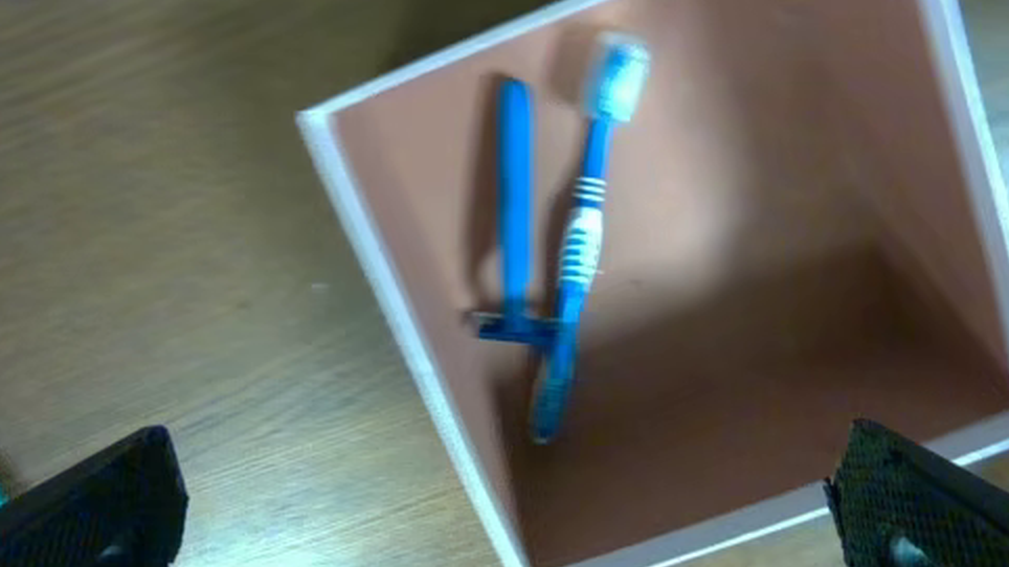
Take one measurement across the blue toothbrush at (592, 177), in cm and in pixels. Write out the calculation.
Physical span ≈ 18.5 cm
Opposite edges: (531, 428), (627, 36)
Span in the image = √((627 - 531)² + (428 - 36)²) = 404 px
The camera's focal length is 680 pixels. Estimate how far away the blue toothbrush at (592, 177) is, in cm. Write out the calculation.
Depth = focal length · physical span / span in the image = 680 · 18.5 / 404 = 31.1 cm
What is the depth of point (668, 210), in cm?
30.6
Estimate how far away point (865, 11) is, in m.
0.244
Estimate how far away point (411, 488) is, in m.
0.336
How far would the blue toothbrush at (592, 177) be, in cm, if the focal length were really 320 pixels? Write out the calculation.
Depth = focal length · physical span / span in the image = 320 · 18.5 / 404 = 14.7 cm
